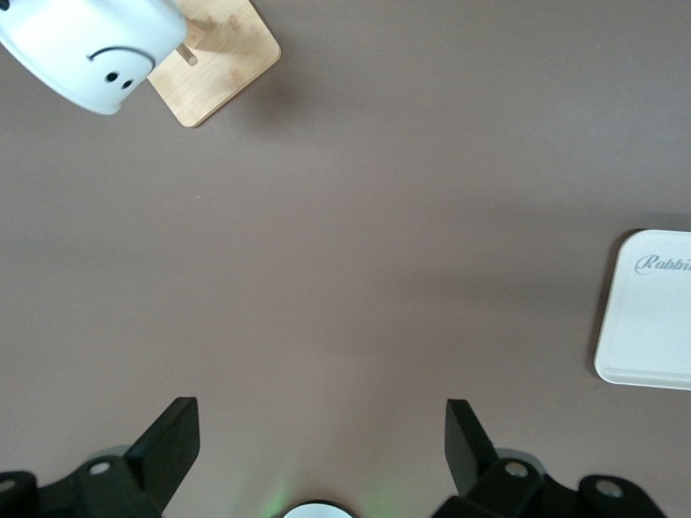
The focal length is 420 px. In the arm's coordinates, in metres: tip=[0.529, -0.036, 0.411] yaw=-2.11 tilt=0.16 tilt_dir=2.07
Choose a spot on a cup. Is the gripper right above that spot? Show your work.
Cup: at (93, 49)
Spot straight below the gripper: (365, 240)
Error right in the image ≈ -0.159 m
Error up in the image ≈ 0.174 m
Image right, in the arm's axes = (cos(yaw), sin(yaw)) = (cos(-2.11), sin(-2.11)) = (-0.513, -0.858)
Image up, in the arm's axes = (-sin(yaw), cos(yaw)) = (0.858, -0.513)
Move = error right * image right + error up * image up = -0.159 * (-0.513, -0.858) + 0.174 * (0.858, -0.513) = (0.231, 0.047) m
Goal = tip + move = (0.529, -0.036) + (0.231, 0.047) = (0.760, 0.011) m
Length of the move = sqrt(0.231^2 + 0.047^2) = 0.236 m
Lined up (within 0.02 m)? 0.236 >= 0.02, so no
